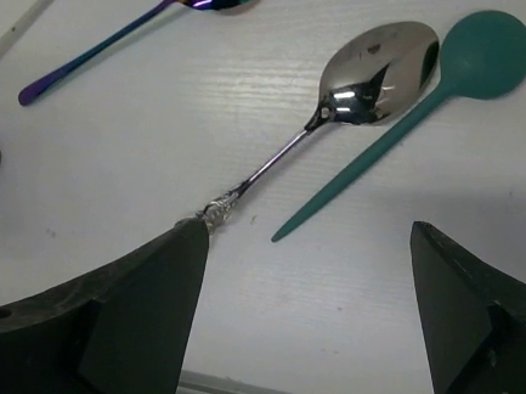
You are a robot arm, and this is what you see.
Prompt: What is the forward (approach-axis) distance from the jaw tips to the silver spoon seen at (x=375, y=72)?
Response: around 11.7 cm

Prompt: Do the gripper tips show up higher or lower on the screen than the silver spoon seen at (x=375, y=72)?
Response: lower

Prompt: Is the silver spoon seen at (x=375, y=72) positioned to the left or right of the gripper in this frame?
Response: right

